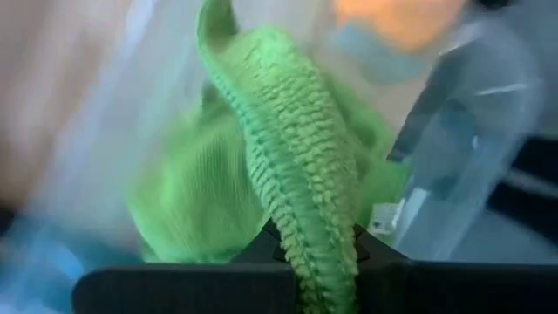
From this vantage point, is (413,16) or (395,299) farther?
(413,16)

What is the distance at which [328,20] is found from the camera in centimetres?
28.1

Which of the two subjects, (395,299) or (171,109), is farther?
(171,109)

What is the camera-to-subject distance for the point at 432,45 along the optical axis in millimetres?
285

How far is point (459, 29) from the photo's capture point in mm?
288

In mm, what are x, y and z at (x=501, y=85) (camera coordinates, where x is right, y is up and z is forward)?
(245, 83, 310)

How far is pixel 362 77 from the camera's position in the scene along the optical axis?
29.1 cm

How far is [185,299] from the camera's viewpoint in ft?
0.118

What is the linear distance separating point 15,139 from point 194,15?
0.210 meters

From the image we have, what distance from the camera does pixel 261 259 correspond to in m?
0.061

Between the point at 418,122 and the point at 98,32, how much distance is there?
33.3 cm

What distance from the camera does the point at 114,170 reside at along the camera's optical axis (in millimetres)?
280

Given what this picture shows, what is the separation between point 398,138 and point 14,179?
1.285 ft

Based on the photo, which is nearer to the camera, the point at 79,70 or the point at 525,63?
the point at 79,70

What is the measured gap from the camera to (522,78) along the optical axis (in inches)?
12.21

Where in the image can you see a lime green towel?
(261,157)

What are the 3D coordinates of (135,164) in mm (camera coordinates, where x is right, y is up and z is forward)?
(-146, -5, 282)
